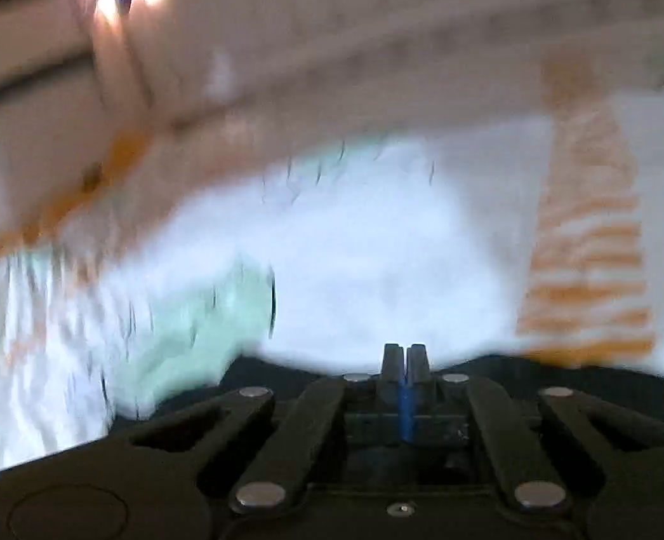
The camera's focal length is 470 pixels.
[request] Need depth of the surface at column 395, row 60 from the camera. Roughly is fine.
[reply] 1.06 meters
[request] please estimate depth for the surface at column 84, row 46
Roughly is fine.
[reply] 1.25 meters
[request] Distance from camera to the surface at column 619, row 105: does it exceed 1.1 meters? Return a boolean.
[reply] false
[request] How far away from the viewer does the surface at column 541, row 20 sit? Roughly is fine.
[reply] 0.85 meters
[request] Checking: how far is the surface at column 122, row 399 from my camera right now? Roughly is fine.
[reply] 0.45 meters
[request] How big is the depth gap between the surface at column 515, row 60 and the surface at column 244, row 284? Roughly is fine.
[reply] 0.29 meters
